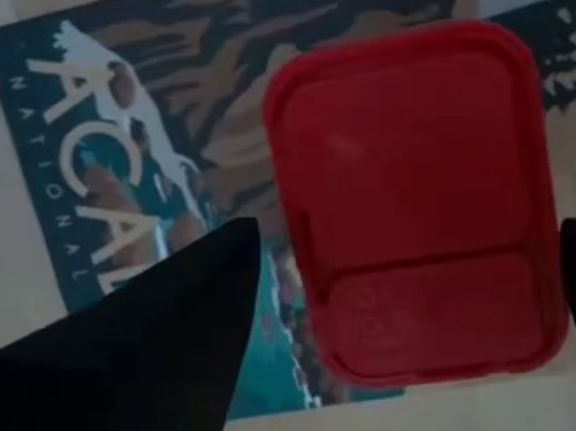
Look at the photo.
1. Turned upside down, would this picture show the Acadia picture book on the gripper's left?
no
2. For someone standing behind the camera and looking the same way, is the red boxy tin located at (x=416, y=197) to their left or right?
right
3. Would a sideways shift to the camera's left take the gripper away from or toward the Acadia picture book?
toward
4. Where, right or left, would the red boxy tin located at (x=416, y=197) be in a left-right mirrored copy of the picture?
left
